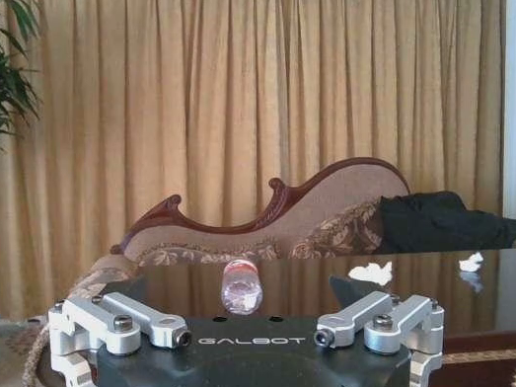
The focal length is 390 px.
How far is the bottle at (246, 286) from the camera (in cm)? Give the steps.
Real span ≈ 6.5 cm
Edges: (221, 286), (261, 286)
Span in the image = 261 - 221 = 40 px
Distance = focal length × real span / span in the image = 390 × 6.5 / 40 = 63.4 cm
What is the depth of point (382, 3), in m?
2.735
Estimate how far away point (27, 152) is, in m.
2.467
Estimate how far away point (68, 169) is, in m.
2.504
